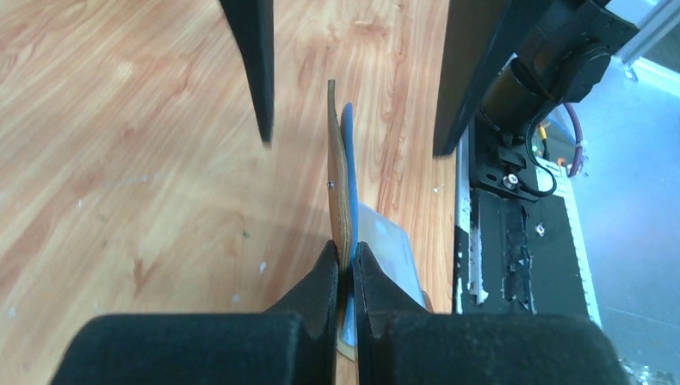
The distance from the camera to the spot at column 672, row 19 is 53.8 cm.
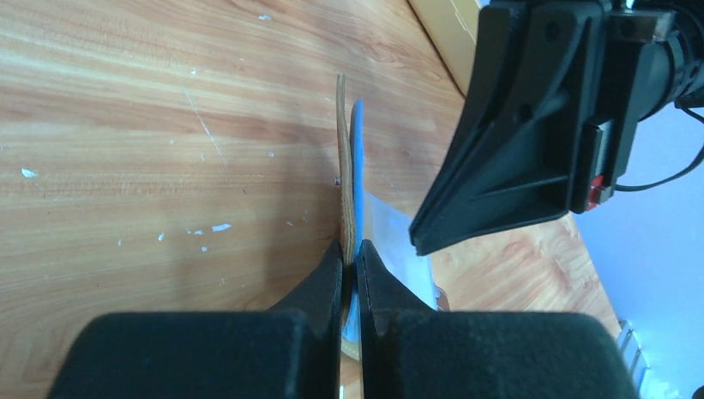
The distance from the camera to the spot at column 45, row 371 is 11.3 cm.
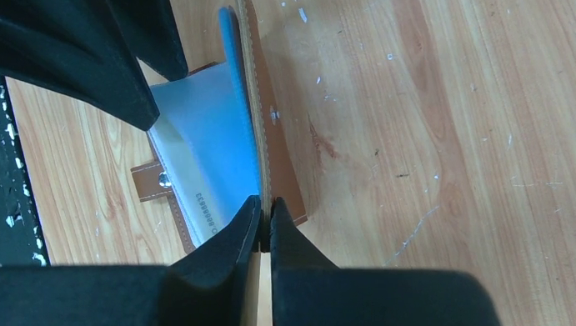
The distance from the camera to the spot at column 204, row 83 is 17.8 cm.
